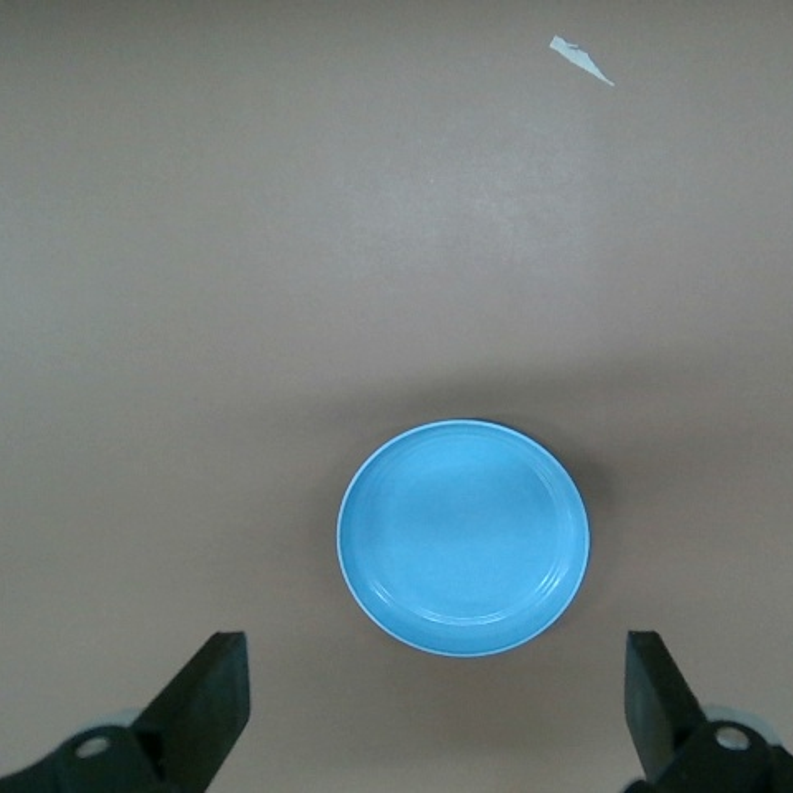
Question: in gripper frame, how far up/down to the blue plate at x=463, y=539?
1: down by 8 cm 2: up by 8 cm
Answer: 1

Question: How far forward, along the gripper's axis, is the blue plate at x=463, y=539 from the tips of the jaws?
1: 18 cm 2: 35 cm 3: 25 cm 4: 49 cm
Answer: 2

